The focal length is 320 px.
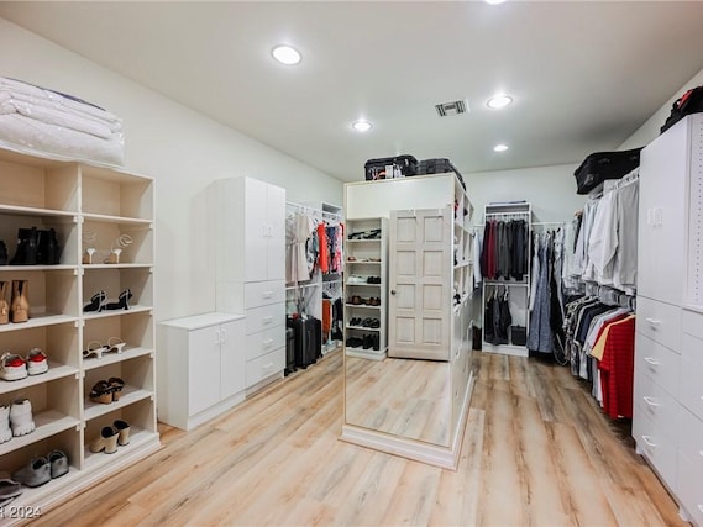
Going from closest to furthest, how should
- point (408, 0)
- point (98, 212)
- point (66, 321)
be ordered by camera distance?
point (408, 0)
point (66, 321)
point (98, 212)

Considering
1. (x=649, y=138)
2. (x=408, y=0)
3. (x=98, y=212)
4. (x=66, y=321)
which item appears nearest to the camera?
(x=408, y=0)

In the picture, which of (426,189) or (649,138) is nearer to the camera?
(426,189)

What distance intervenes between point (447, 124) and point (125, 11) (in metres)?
2.48

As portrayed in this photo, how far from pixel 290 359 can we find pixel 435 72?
318 cm

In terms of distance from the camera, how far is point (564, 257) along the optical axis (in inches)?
154

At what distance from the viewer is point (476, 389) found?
327 cm

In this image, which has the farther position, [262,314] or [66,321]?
[262,314]

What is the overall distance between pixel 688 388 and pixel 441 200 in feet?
5.49

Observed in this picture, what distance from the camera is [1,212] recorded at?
1.92m

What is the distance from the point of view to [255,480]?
77.9 inches

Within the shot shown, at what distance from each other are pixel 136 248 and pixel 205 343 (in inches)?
35.1

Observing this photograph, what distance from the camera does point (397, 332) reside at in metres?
2.57

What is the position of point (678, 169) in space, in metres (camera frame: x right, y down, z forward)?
(1.76, -0.50, 1.63)

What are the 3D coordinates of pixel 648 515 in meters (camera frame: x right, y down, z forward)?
(1.55, 1.32, 1.60)

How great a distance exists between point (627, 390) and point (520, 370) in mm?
1545

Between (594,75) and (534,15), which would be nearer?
(534,15)

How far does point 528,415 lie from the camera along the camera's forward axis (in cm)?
270

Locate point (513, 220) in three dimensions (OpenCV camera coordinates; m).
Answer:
(2.24, -0.60, 4.31)

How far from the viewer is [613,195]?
248 centimetres

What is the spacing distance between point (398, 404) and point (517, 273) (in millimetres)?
2636

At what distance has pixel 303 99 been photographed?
105 inches

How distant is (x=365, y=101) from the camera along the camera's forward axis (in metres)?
2.67
